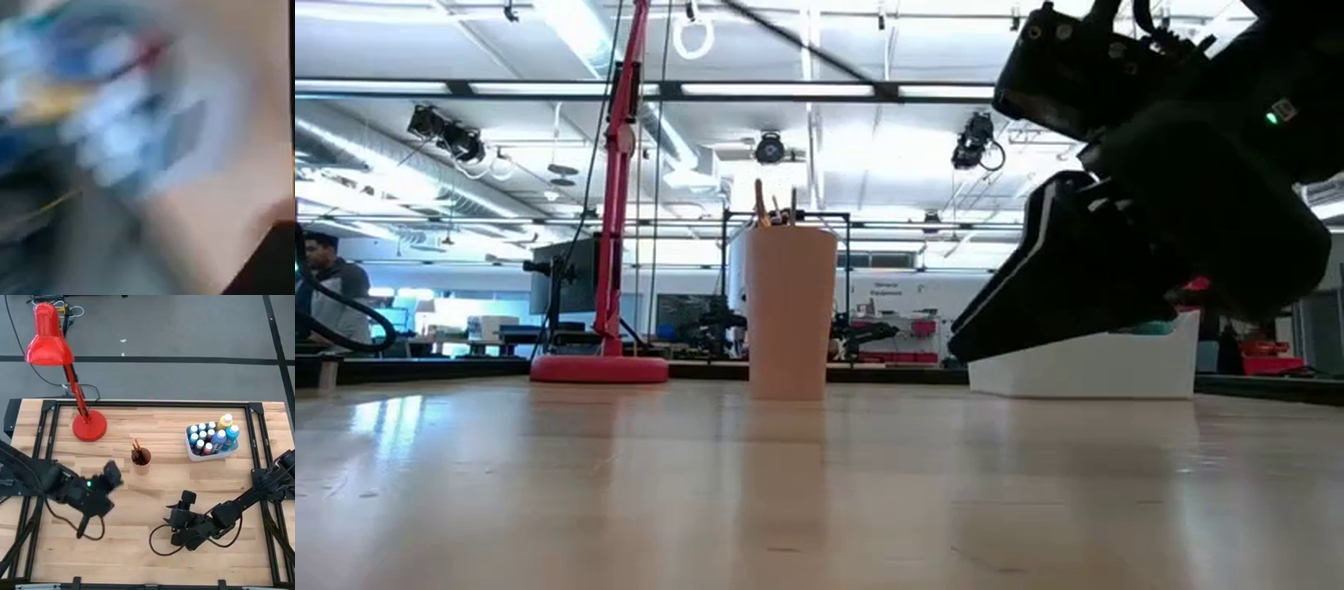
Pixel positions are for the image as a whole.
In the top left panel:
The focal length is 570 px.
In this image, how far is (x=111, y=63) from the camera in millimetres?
471

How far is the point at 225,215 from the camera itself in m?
0.542

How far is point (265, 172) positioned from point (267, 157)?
0.049 ft

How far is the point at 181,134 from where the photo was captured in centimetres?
47.8

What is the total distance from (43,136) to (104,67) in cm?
287.2

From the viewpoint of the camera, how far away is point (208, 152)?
513mm

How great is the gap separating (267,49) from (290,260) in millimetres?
394

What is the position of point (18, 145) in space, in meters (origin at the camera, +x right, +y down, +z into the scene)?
(-0.726, -0.014, 3.507)

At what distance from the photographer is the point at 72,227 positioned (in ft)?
10.324

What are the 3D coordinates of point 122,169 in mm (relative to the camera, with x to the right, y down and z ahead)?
(-19, 19, 499)

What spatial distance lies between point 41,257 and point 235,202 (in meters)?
3.056

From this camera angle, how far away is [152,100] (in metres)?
0.466

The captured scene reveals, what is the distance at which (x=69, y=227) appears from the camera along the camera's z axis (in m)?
3.193

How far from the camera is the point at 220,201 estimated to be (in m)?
0.547

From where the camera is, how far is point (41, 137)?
3.332 meters

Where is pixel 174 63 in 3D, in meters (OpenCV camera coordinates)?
(0.023, -0.064, 0.443)

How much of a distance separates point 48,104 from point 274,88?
0.699ft
